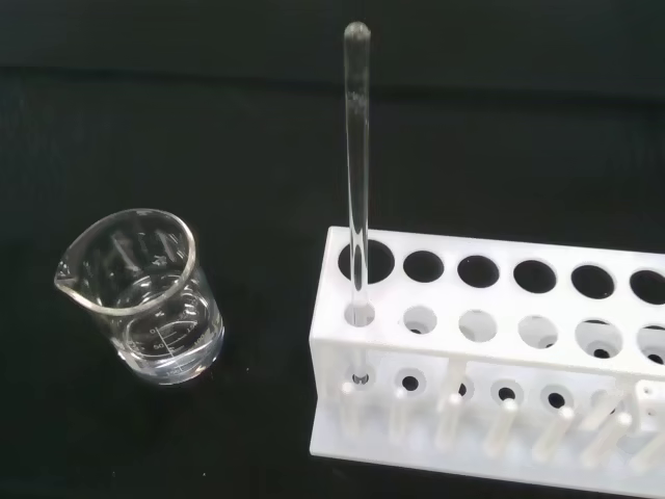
Q: closer to camera: the surface at 158,47 or the white rack seen at 488,355? Use a full sentence.
A: Looking at the surface at 158,47 and the white rack seen at 488,355, the camera sits closer to the white rack seen at 488,355.
Q: Does the gap between the lens and the surface at 33,182 exceed 33 inches? Yes or no?
A: No
Q: Find the depth of the surface at 43,224. Use a full sentence.
A: Seen from the camera, the surface at 43,224 lies at a depth of 18.6 inches.
Q: distance the white rack seen at 488,355 and the surface at 479,479
Use a full sentence.
A: As the crow flies, the white rack seen at 488,355 to the surface at 479,479 is 3.8 inches.
Q: Please tell me the depth of the surface at 354,248 as seen from the camera. Use a full sentence.
A: The depth at the surface at 354,248 is 11.4 inches.
Q: I need to know: is the surface at 479,479 nearer the camera than the surface at 82,142 is? Yes or no?
A: Yes
